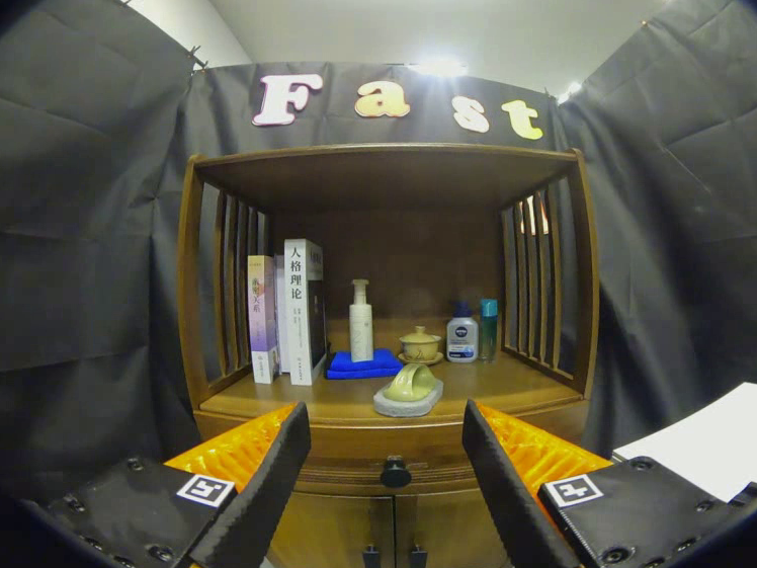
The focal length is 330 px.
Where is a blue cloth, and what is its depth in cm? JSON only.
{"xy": [384, 366], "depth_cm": 56.5}
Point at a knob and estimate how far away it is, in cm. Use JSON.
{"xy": [398, 477], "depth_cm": 31.5}
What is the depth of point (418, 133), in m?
1.337
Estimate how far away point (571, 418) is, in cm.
36.4
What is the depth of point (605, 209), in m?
1.151
